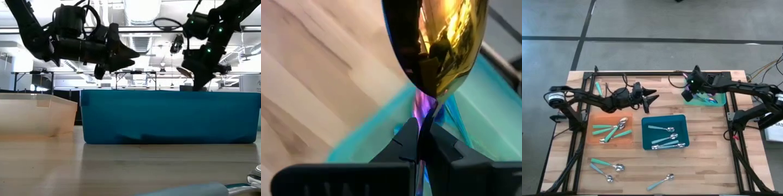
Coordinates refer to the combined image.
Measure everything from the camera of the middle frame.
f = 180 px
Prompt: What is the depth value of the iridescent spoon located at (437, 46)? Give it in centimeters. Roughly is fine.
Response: 6 centimeters.

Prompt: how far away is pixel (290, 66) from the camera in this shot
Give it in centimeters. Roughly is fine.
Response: 23 centimeters.

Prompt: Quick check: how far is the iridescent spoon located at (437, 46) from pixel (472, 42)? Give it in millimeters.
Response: 14 millimeters.

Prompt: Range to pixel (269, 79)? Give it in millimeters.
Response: 224 millimeters.

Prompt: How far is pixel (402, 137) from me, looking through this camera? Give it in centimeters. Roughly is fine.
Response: 8 centimeters.

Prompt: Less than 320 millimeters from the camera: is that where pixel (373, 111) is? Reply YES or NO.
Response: YES.

